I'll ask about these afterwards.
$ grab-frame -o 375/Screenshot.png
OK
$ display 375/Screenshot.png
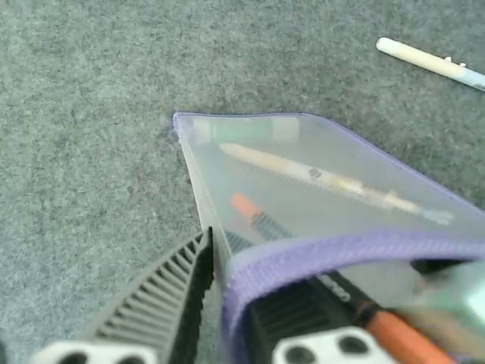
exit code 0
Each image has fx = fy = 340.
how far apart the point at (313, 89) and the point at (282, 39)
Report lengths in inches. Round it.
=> 2 in
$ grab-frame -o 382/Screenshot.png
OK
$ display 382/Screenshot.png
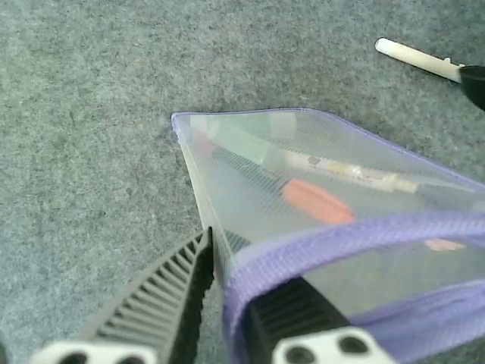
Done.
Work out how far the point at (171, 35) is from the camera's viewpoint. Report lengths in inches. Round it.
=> 11 in
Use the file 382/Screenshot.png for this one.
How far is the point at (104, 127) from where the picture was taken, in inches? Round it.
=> 11 in
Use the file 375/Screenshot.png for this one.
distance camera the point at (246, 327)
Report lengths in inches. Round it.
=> 4 in
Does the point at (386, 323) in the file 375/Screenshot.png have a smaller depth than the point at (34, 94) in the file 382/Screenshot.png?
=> yes
